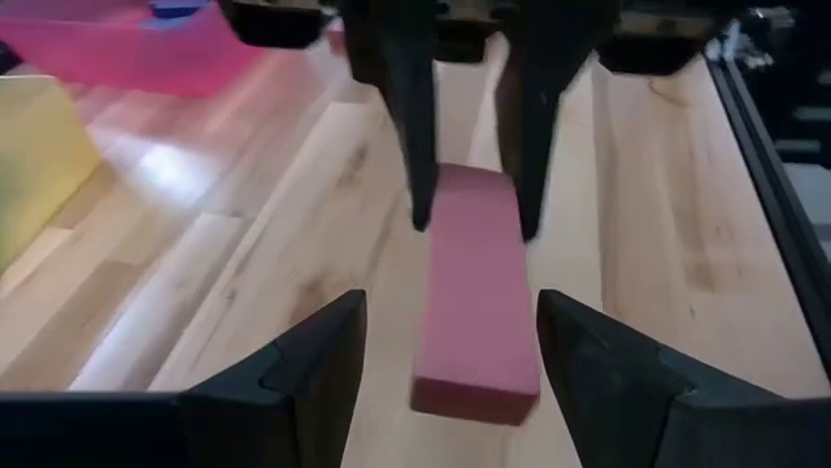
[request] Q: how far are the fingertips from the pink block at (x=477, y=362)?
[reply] 25 millimetres
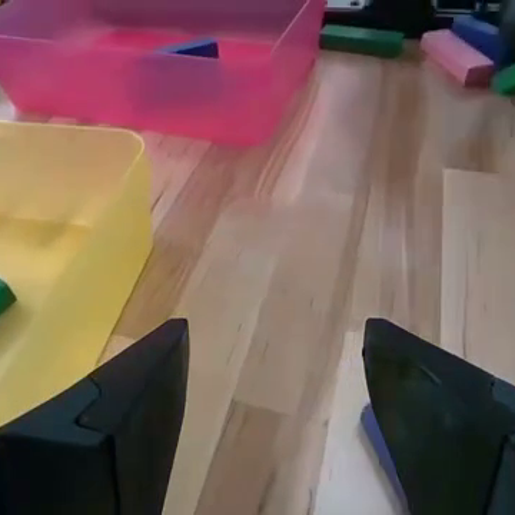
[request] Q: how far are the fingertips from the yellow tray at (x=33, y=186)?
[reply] 230 millimetres
